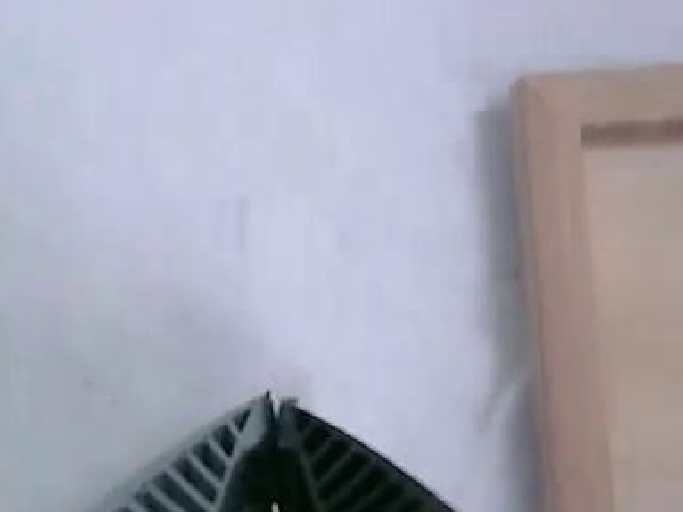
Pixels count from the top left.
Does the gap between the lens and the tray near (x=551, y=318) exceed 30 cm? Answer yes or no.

No

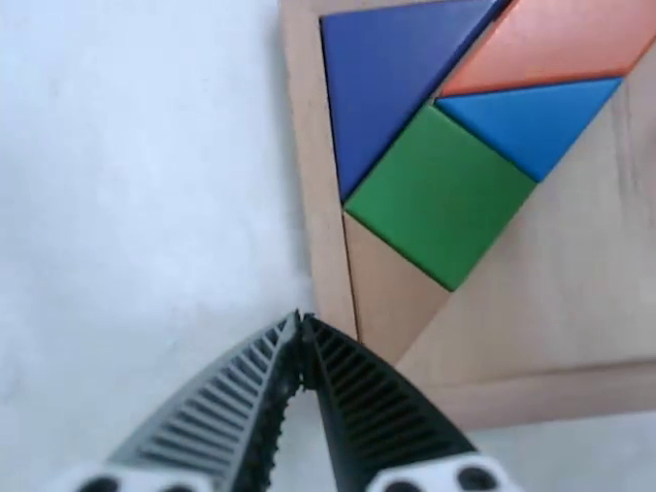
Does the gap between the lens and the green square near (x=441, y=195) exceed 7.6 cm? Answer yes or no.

Yes

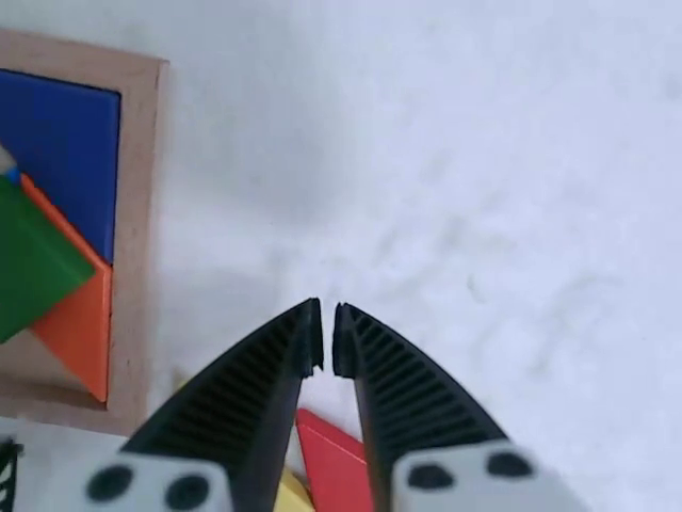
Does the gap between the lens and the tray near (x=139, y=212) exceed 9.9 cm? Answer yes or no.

Yes

